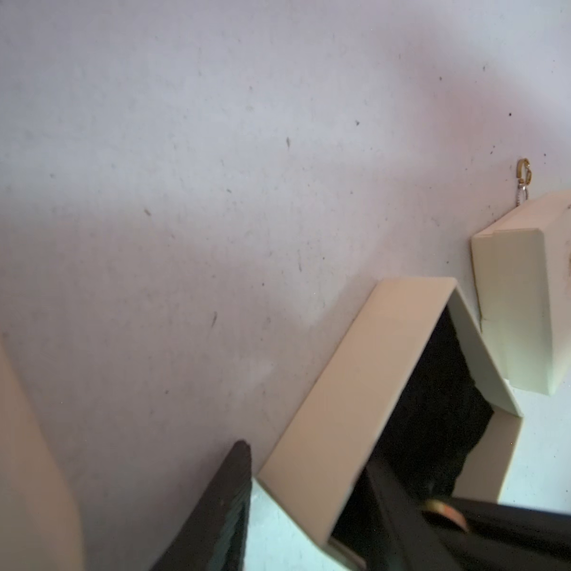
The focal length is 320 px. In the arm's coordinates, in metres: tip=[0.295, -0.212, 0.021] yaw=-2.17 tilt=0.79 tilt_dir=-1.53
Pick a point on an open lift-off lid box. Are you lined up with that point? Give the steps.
Open lift-off lid box: pixel (342, 395)
Where the gripper would land if lowered vertically: (301, 461)
Error right in the image ≈ 0.016 m
Error up in the image ≈ 0.015 m
Image right, in the arm's axes = (cos(yaw), sin(yaw)) = (cos(-2.17), sin(-2.17)) = (-0.564, -0.826)
Image up, in the arm's axes = (-sin(yaw), cos(yaw)) = (0.826, -0.564)
Move = error right · image right + error up · image up = 0.016 · (-0.564, -0.826) + 0.015 · (0.826, -0.564) = (0.003, -0.022) m
New position = tip + move = (0.295, -0.212) + (0.003, -0.022) = (0.298, -0.234) m
Length of the move = √(0.003² + (-0.022)²) = 0.022 m
Lined up (within 0.02 m)? 0.022 ≥ 0.02, so no
